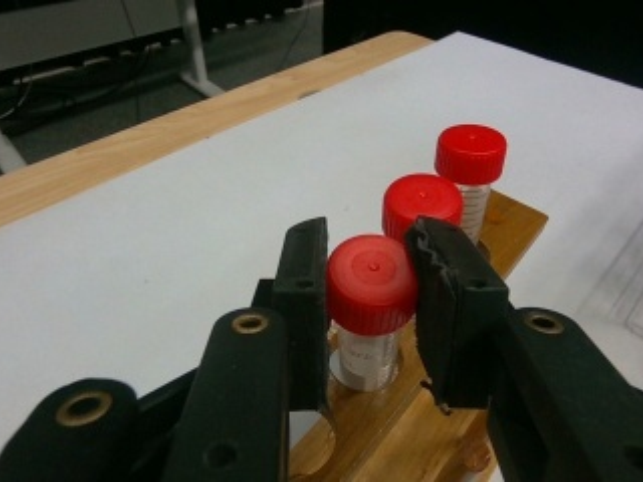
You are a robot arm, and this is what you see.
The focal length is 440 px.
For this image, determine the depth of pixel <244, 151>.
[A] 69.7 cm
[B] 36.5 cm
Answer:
[B]
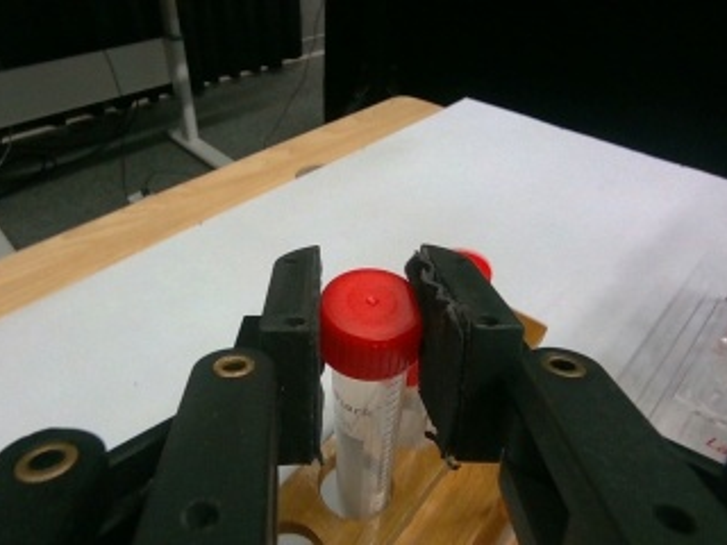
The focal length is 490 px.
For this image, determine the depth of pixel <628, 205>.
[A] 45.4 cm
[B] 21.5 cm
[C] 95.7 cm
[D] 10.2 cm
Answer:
[A]
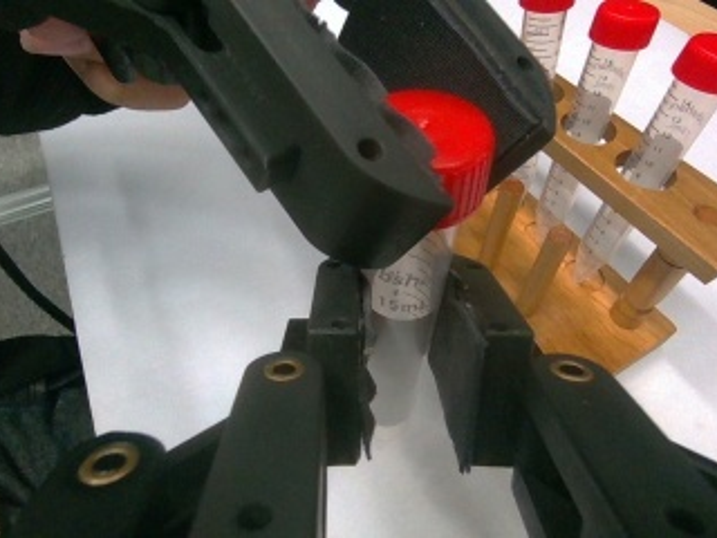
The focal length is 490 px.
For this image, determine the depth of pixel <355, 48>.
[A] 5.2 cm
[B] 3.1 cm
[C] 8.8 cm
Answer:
[C]
